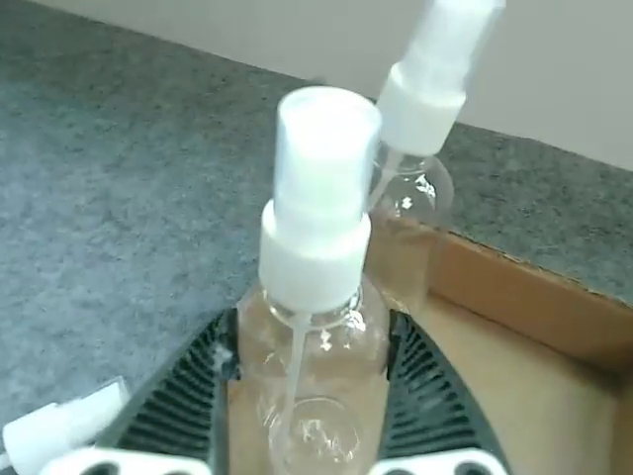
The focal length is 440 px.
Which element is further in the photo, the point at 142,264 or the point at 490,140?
the point at 490,140

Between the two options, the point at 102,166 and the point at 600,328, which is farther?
the point at 102,166

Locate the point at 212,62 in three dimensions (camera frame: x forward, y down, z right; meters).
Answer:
(0.376, -0.148, -0.097)

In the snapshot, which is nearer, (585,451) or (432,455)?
(432,455)

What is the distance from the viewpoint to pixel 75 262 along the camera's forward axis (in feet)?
0.767

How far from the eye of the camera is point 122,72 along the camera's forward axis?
0.364m

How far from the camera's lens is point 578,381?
0.194 metres

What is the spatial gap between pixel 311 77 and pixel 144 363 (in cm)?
25.8

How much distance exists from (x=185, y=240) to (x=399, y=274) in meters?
0.129

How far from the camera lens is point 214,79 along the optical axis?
14.14 inches

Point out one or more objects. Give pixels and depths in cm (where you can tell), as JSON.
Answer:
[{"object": "clear bottle", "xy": [315, 328]}, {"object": "cardboard box", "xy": [514, 291], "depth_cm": 19.5}]

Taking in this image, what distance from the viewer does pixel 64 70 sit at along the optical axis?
364mm

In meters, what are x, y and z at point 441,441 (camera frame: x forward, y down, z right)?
(0.081, 0.037, 0.021)

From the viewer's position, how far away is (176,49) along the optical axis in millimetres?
390

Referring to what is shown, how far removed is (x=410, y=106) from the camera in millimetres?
119

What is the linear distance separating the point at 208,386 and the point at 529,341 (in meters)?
0.163

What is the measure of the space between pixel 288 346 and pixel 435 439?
42mm

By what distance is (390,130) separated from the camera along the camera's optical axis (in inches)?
4.94
